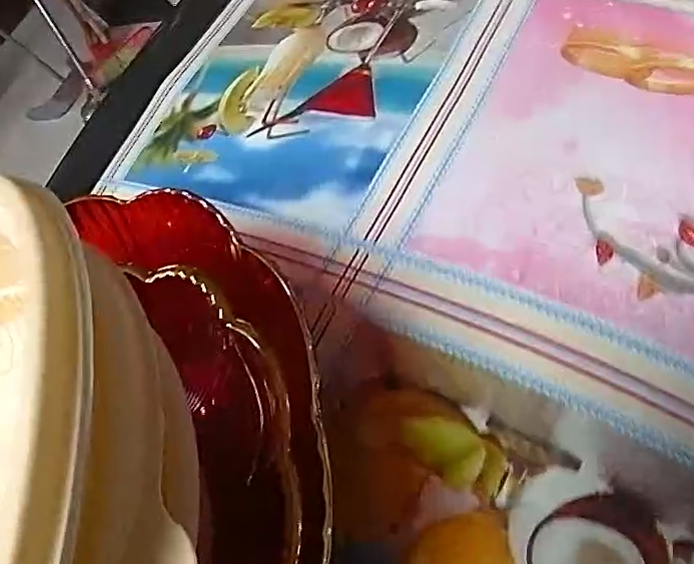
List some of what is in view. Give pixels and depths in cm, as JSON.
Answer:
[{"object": "fruit-print table", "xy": [671, 192], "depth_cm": 15.5}]

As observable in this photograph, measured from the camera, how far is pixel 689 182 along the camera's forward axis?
15.4cm

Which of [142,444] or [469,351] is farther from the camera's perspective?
[469,351]

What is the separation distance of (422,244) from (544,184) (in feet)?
0.133

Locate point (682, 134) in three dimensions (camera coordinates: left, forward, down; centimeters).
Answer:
(-9.9, 16.2, -5.0)

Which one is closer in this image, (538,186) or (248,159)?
(538,186)

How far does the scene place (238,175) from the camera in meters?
0.229

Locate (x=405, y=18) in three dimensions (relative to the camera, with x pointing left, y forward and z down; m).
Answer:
(-0.025, 0.235, -0.109)

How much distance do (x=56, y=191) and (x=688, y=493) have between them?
0.971 feet

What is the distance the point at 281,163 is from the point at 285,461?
0.126 metres

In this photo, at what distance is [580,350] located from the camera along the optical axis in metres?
0.145

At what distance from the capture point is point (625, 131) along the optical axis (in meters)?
0.170

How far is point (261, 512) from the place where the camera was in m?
0.121

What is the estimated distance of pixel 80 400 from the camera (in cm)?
8.4

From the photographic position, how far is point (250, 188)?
8.75 inches

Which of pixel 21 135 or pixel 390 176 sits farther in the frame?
pixel 21 135

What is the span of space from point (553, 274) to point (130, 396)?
11.2 cm

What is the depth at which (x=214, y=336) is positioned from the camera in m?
0.143
